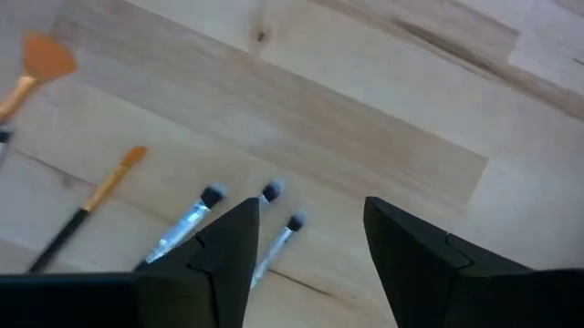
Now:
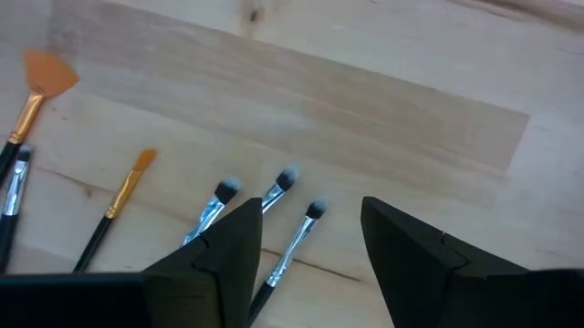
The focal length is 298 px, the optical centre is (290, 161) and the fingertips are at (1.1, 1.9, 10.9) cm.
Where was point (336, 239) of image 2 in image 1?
[311, 252]
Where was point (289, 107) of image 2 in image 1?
[282, 124]
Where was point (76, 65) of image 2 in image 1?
[76, 54]
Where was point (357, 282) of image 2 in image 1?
[326, 296]
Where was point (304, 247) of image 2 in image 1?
[279, 257]
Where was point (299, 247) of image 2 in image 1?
[275, 257]
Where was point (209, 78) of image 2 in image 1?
[210, 87]
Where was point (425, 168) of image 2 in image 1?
[396, 193]
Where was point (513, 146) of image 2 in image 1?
[472, 183]
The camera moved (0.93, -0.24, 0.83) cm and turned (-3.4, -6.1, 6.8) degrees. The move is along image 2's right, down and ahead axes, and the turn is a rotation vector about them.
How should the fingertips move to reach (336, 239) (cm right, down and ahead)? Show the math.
Match in image 1: (311, 252)
Lens distortion: small
With the camera's turn undone = (311, 252) rotated by (3.4, 6.1, -6.8) degrees = (352, 229)
Disparity in x = 352 − 336 = 16 px
Pixels from centre = 352 − 290 = 62 px
Depth = (focal length × move right − pixels from centre × move ahead) / disparity = (298 × 0.93 − 62 × 0.83) / 16 = (277.14 − 51.46) / 16 = 225.68 / 16 = 14.1 cm
Right of the camera = (x − centre x) × depth / focal length = (336 − 290) × 14.1 / 298 = 2.2 cm
Down from the camera = (y − centre y) × depth / focal length = (239 − 161) × 14.1 / 298 = 3.7 cm
From the fingertips = (right, down, depth) − fingertips = (2.2, 3.7, 14.1) − (1.1, 1.9, 10.9) = (1.1, 1.8, 3.2) cm
Between the fingers? no
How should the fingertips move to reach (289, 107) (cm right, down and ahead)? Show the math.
Match in image 1: (282, 124)
Lens distortion: small
With the camera's turn undone = (282, 124) rotated by (3.4, 6.1, -6.8) degrees = (308, 105)
Disparity in x = 308 − 289 = 19 px
Pixels from centre = 308 − 290 = 18 px
Depth = (focal length × move right − pixels from centre × move ahead) / disparity = (298 × 0.93 − 18 × 0.83) / 19 = (277.14 − 14.94) / 19 = 262.2 / 19 = 13.8 cm
Right of the camera = (x − centre x) × depth / focal length = (289 − 290) × 13.8 / 298 = 0.0 cm
Down from the camera = (y − centre y) × depth / focal length = (107 − 161) × 13.8 / 298 = -2.5 cm
From the fingertips = (right, down, depth) − fingertips = (0.0, -2.5, 13.8) − (1.1, 1.9, 10.9) = (-1.1, -4.4, 2.9) cm
Between the fingers? no
